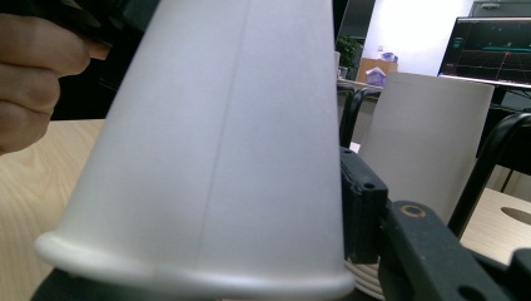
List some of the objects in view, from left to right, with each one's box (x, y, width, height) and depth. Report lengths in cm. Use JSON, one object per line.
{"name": "black chair", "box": [337, 84, 44, 64], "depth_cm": 16.5}
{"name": "cardboard box", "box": [356, 58, 42, 25], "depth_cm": 233.9}
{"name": "black computer monitor", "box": [438, 18, 93, 71], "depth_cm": 189.1}
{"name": "black chair", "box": [448, 105, 83, 132], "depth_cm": 12.1}

